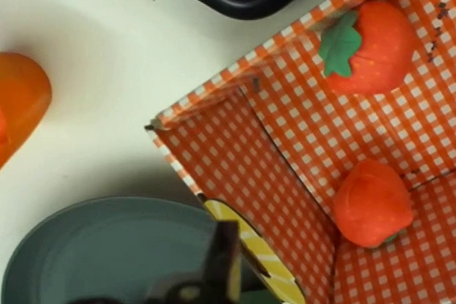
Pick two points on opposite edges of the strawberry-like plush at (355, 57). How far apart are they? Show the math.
Physical size: about 5.5 cm
Endpoints: (324, 73), (412, 29)
Size in pixels = sqrt((412 - 324)^2 + (73 - 29)^2) = 98 px
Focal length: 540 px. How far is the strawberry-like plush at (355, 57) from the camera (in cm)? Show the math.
Distance from the camera = focal length * physical size / size in pixels = 540 * 5.5 / 98 = 30.3 cm
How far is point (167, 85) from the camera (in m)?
0.377
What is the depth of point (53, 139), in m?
0.404
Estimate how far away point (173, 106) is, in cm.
27.7
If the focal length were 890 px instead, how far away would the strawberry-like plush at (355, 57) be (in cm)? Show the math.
Distance from the camera = focal length * physical size / size in pixels = 890 * 5.5 / 98 = 49.9 cm
